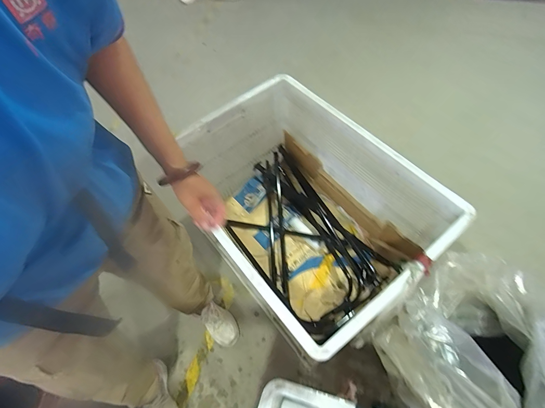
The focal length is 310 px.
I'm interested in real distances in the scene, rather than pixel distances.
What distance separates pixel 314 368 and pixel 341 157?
76.5cm

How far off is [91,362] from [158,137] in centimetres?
46.7

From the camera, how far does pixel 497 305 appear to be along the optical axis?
83.6 centimetres

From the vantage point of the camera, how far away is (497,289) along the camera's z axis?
33.45 inches

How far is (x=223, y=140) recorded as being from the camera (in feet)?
4.015

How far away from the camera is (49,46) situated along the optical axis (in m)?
0.241

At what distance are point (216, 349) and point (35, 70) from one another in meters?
1.140

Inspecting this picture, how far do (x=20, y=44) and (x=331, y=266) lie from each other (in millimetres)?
1187

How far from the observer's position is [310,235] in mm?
1323

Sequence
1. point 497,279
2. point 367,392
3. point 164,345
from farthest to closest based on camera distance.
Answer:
point 164,345 > point 367,392 > point 497,279

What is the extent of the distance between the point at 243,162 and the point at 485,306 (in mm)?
973

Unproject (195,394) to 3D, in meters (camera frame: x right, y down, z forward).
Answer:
(-0.273, 0.676, 1.105)

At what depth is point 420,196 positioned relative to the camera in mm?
923

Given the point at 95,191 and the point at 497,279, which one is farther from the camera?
the point at 497,279

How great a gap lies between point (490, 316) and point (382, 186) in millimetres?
496

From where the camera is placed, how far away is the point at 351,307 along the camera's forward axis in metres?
1.159

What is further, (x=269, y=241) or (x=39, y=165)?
(x=269, y=241)

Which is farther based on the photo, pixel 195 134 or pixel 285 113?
pixel 285 113

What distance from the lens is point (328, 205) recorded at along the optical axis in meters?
1.358

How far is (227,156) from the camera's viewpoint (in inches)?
49.55

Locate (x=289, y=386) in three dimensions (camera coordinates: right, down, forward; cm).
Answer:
(3.6, 37.5, 64.1)

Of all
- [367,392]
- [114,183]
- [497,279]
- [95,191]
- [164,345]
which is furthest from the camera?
[164,345]

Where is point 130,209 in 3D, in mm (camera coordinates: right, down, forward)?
(-245, 10, 539)
